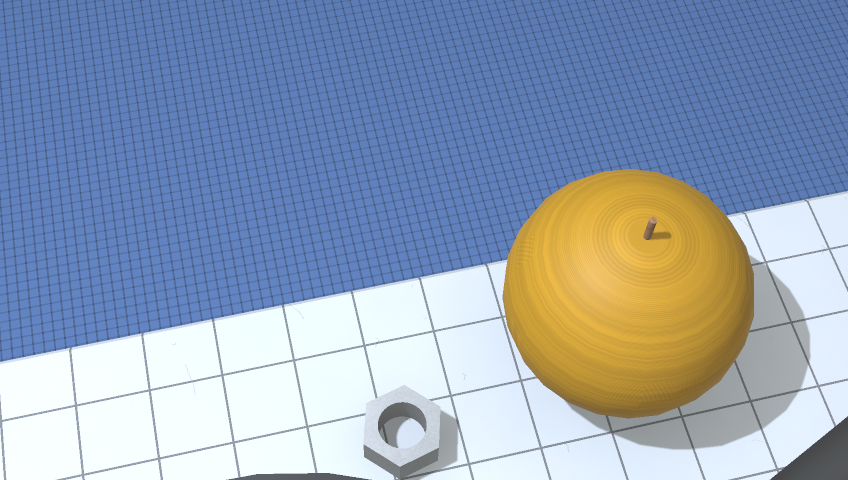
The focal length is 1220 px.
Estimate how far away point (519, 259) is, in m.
0.40
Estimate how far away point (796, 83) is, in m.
1.46
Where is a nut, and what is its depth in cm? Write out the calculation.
Location: (401, 407)
Edges: (364, 430), (439, 433)
Apparent span = sqrt((439 - 364)^2 + (433 - 430)^2) = 75 px
Real span ≈ 2.6 cm
Depth = focal length * real span / apparent span = 1220 * 2.6 / 75 = 42.3 cm
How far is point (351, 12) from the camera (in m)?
1.50
